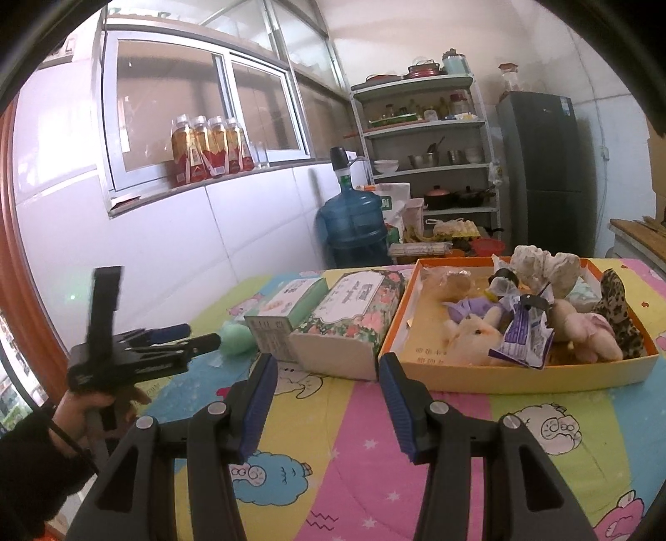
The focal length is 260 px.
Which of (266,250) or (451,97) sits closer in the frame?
(266,250)

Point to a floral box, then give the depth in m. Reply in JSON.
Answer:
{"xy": [354, 320], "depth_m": 0.231}

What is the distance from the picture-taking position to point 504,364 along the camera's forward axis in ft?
0.55

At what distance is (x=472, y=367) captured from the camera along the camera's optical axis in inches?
6.62

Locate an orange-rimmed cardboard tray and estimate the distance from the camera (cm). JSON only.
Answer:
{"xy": [511, 376], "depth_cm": 15.5}

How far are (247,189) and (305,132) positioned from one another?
71.3cm

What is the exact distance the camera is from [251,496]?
0.14m

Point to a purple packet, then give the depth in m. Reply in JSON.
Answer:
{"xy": [526, 333], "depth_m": 0.160}

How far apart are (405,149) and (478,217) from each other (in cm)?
85.3

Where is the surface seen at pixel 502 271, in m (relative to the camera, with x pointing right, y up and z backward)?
(0.217, 0.024, -0.269)

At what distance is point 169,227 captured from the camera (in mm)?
452

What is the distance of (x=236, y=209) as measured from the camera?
2.096 feet

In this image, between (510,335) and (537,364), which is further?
(510,335)

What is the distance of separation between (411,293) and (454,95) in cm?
222.6

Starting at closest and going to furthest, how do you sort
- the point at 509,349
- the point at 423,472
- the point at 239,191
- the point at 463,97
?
the point at 423,472 < the point at 509,349 < the point at 239,191 < the point at 463,97

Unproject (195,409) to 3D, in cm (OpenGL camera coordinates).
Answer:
(-15.5, -13.7, -24.3)

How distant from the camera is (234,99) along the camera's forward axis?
0.68 m

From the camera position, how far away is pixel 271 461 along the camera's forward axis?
0.17 meters

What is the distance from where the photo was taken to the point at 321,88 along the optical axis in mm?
1400

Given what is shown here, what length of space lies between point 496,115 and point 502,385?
2371 mm
